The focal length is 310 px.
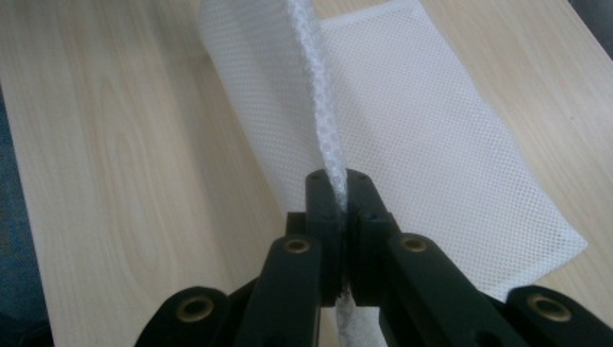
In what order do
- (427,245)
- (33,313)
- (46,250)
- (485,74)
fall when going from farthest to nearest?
(485,74), (33,313), (46,250), (427,245)

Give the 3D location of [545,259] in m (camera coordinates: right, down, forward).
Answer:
(0.205, 0.073, 0.265)

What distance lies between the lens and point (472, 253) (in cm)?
25.3

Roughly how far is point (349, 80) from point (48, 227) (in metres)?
0.25

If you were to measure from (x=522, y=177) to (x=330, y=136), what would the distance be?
260 millimetres

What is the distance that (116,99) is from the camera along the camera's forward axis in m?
0.24

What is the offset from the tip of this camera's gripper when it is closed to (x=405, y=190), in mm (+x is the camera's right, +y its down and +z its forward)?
(74, 5, 148)

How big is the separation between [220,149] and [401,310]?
20.2 cm

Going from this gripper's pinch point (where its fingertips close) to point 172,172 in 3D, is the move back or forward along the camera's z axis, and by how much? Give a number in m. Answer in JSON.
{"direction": "forward", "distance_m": 0.117}

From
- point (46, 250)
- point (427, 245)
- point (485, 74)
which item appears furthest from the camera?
point (485, 74)

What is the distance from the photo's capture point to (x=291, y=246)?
2.88 inches

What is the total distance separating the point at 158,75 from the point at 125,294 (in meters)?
0.16

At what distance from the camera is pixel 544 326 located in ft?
0.17

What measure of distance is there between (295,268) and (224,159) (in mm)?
189

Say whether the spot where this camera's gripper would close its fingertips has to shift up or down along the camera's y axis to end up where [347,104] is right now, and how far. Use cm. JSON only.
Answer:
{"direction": "up", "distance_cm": 7.0}

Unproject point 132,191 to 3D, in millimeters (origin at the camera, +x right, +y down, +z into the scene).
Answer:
(-122, 12, 220)

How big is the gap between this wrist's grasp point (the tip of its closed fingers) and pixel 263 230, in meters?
0.13

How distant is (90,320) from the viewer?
19.3 centimetres

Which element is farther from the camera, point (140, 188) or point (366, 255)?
point (140, 188)

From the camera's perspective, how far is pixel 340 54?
0.956 ft

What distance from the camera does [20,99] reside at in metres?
0.22

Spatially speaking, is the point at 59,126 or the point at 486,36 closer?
the point at 59,126

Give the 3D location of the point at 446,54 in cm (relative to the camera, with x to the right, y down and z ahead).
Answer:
(14.1, -12.0, 31.2)

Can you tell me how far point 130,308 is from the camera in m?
0.20

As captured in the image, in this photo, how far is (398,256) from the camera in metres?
0.07

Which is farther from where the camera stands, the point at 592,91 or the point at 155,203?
the point at 592,91

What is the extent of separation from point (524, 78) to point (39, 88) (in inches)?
16.83
